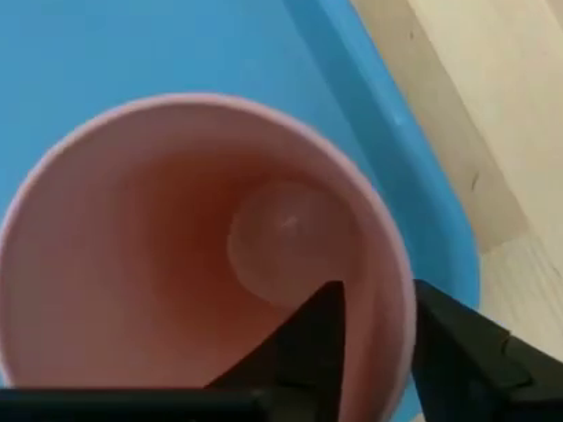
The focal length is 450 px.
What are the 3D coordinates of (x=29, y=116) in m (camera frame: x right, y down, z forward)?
(-0.114, -0.043, 0.215)

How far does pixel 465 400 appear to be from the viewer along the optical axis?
66 mm

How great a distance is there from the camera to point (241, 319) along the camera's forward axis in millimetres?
161

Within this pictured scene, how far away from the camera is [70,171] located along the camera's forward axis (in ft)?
0.311

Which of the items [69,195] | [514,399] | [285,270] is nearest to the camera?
[514,399]

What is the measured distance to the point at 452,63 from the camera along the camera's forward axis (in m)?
0.176

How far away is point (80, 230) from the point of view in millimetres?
108

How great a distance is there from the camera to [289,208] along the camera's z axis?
0.179 meters

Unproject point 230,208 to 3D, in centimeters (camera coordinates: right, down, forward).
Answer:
(-1.9, -0.1, 17.5)

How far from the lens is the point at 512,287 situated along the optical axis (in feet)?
0.569

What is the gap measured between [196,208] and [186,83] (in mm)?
74

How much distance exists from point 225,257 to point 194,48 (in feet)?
0.302

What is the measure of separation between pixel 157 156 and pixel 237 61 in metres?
0.100

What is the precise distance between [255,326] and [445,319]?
0.094 m

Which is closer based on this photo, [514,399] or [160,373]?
[514,399]

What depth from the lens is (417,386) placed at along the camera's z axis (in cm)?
9.0

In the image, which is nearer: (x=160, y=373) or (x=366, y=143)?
(x=160, y=373)

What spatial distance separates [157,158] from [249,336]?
0.073 meters

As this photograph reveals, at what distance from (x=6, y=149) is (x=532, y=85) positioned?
234mm

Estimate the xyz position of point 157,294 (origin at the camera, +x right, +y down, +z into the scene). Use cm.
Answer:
(-3.7, 2.5, 13.7)

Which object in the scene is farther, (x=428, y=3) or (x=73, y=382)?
(x=428, y=3)

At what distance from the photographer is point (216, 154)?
12.3cm

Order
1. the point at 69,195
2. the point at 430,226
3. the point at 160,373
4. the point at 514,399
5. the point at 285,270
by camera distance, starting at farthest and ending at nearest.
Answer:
1. the point at 285,270
2. the point at 430,226
3. the point at 160,373
4. the point at 69,195
5. the point at 514,399
